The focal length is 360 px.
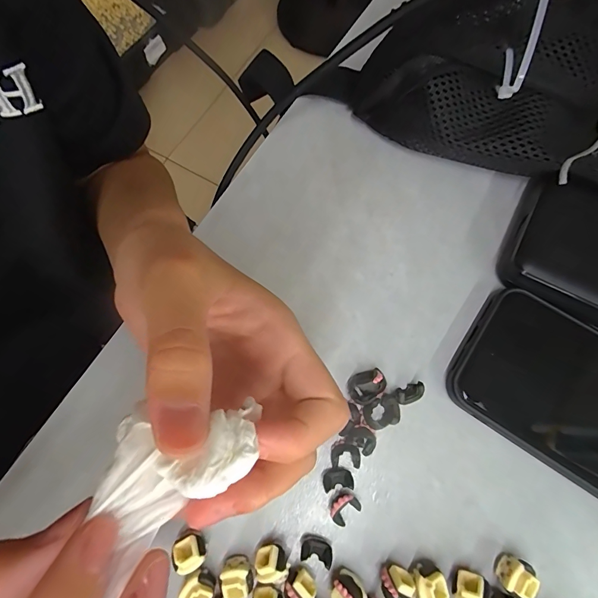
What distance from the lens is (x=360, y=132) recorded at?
24.8cm

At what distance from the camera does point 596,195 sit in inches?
8.00

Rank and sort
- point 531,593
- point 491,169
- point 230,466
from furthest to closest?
point 491,169 > point 531,593 > point 230,466

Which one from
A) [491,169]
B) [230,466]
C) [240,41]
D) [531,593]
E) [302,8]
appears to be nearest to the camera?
[230,466]

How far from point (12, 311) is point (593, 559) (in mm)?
372

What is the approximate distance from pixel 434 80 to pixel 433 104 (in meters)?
0.012

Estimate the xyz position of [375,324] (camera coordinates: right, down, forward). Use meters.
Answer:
(0.046, 0.015, 0.213)

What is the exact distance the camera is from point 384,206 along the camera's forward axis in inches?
9.18

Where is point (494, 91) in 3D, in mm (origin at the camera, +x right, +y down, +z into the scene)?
(113, -119, 205)

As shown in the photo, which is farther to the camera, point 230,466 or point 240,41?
point 240,41

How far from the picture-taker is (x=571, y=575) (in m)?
0.177

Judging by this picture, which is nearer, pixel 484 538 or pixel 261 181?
pixel 484 538

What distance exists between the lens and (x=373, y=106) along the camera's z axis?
0.228 metres

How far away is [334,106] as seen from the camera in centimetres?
25.4

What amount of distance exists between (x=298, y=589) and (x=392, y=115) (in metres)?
0.266

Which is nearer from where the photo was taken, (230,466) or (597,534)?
(230,466)

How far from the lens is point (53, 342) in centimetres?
25.8

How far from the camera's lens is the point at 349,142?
247 millimetres

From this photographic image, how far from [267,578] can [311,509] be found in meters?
0.036

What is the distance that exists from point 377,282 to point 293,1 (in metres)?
1.549

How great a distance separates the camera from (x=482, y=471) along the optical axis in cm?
19.2

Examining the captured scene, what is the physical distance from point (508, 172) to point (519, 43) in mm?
68

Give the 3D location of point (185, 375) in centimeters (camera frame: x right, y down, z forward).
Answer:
(-3.2, 2.2, 10.0)
